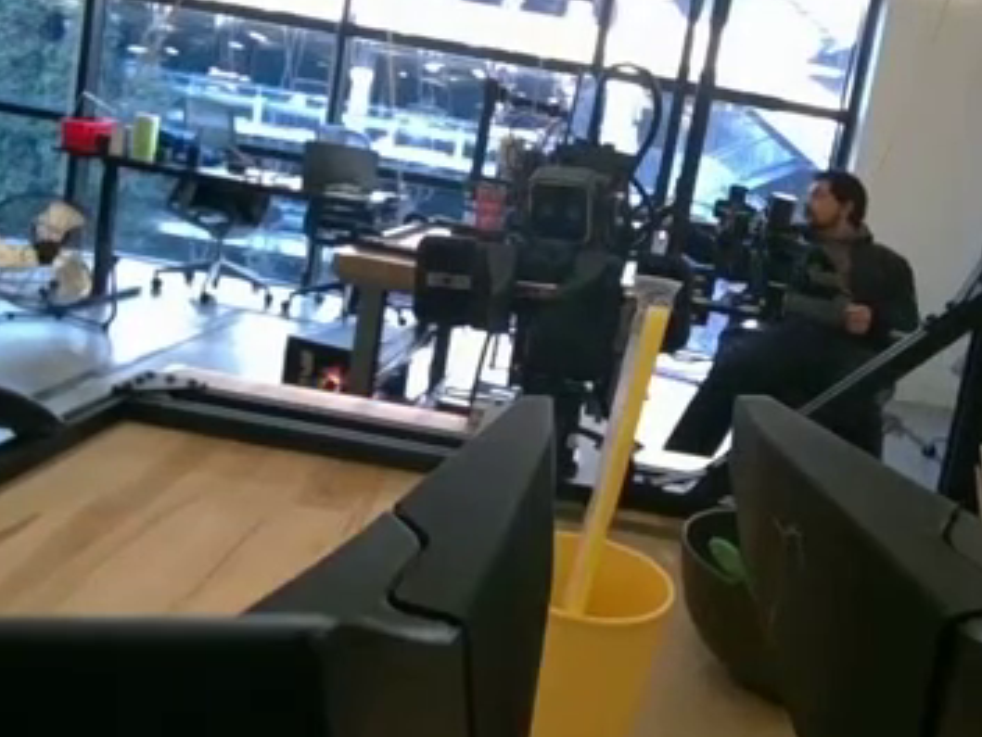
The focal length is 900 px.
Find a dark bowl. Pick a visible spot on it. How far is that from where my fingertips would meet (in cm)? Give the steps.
Where the fingertips would meet: at (651, 444), depth ≈ 11.0 cm
Dark bowl: at (719, 602), depth ≈ 49.5 cm
Forward = object depth − fingertip depth = 49.5 − 11.0 = 38.5 cm
Right of the fingertips ≈ 7.3 cm
Down from the fingertips ≈ 15.4 cm
Straight-line distance = √(forward² + right² + down²) = √(38.5² + 7.3² + 15.4²) = 42.1 cm
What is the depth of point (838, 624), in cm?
7.6
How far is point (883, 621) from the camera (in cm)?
6.8
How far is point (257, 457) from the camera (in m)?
0.749
